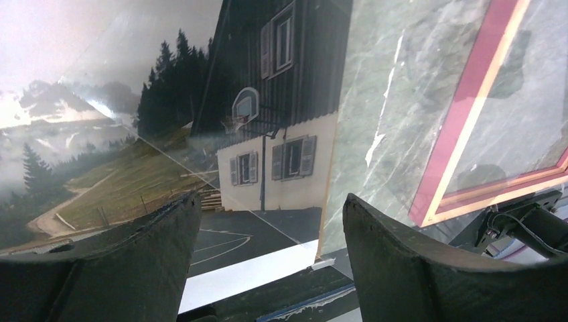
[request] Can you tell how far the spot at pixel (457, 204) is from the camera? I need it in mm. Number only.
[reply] 347
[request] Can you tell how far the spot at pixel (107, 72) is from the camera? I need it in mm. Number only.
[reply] 142
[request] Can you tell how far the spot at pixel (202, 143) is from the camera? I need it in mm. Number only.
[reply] 182
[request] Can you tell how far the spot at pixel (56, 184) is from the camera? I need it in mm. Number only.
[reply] 157
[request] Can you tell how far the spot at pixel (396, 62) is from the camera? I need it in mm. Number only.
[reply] 219
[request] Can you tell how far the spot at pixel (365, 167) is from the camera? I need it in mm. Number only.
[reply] 263
